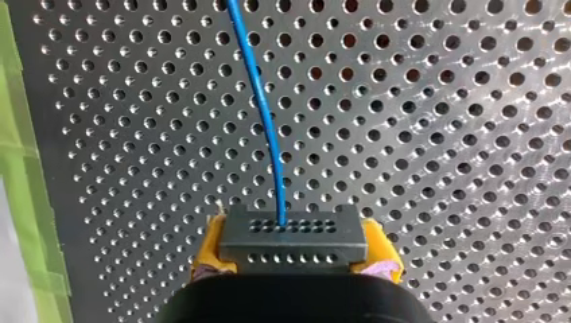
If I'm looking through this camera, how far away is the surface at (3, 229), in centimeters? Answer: Close to 37 centimeters.
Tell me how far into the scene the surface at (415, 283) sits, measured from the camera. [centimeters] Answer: I'd estimate 32 centimeters.
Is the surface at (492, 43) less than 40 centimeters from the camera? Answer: Yes
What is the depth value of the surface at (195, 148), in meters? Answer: Estimated at 0.30 meters.
